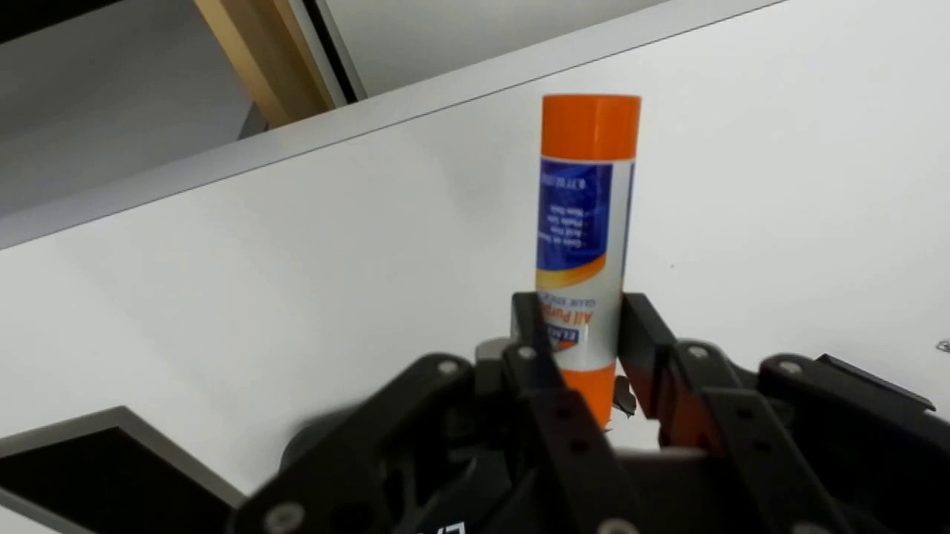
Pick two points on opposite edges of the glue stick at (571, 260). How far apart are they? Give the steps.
Physical span: about 2.5 cm
Endpoints: (536, 259), (625, 262)
Span in the image = sqrt((625 - 536)^2 + (262 - 259)^2) = 89 px
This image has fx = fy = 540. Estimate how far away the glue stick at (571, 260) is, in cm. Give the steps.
Depth = focal length * physical span / span in the image = 540 * 2.5 / 89 = 15.2 cm
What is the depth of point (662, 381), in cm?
13.4
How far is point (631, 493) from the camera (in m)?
0.077
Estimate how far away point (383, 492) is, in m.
0.090
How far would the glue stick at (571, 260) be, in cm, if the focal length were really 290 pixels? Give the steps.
Depth = focal length * physical span / span in the image = 290 * 2.5 / 89 = 8.1 cm
